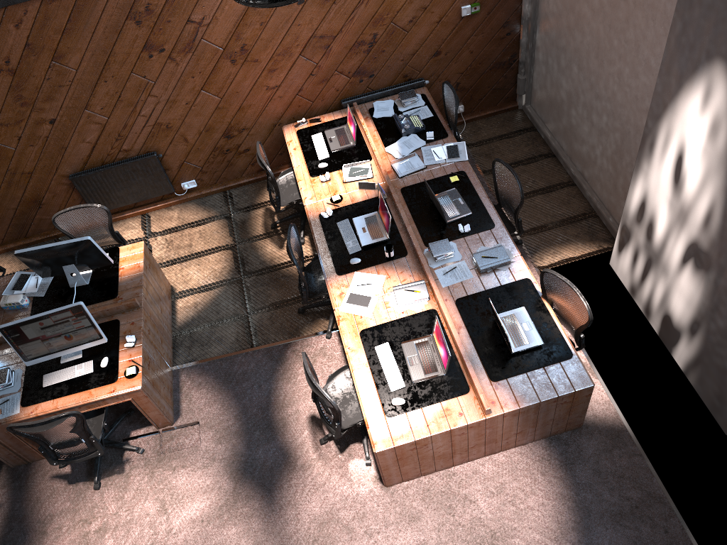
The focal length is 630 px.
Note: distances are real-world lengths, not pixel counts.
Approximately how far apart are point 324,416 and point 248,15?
401 cm

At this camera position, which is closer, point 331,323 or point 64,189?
point 331,323

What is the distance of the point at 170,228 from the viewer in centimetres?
752

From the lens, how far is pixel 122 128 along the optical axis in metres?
6.89

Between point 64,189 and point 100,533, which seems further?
point 64,189

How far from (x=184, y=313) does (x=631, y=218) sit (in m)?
4.49

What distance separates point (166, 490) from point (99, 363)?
1.25 m

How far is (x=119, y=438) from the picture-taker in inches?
230

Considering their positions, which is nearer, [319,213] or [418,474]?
[418,474]

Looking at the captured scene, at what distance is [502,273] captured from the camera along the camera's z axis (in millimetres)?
5505

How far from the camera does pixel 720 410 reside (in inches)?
195

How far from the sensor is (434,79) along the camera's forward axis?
743 cm

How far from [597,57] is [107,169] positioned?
17.4 ft

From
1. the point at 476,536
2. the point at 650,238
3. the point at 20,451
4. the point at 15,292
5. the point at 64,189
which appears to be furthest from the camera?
the point at 64,189

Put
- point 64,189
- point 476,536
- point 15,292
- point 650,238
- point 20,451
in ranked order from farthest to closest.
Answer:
point 64,189
point 15,292
point 20,451
point 650,238
point 476,536

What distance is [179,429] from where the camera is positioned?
228 inches

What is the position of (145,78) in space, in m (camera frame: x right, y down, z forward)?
(-2.27, -2.02, 6.53)

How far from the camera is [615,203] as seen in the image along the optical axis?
6.40 meters

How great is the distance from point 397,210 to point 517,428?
2.34 meters

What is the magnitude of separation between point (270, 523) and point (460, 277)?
261 centimetres

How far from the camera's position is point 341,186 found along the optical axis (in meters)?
6.48

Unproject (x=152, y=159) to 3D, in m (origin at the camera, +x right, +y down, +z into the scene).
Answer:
(-2.40, -1.29, 7.17)

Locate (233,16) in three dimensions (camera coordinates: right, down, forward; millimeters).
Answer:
(-1299, -2551, 6276)
